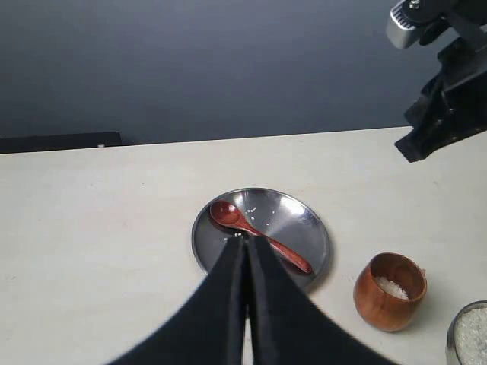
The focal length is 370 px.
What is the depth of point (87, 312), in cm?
45.8
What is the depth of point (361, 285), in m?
0.470
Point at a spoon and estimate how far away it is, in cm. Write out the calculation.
Position in the image: (224, 212)
Edge pixels: (210, 205), (305, 259)
Size in pixels = √((305 - 210)² + (259 - 205)²) = 109 px
True size ≈ 16.4 cm
Distance from the camera = focal length · true size / size in pixels = 370 · 16.4 / 109 = 55.7 cm
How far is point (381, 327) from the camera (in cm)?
45.7
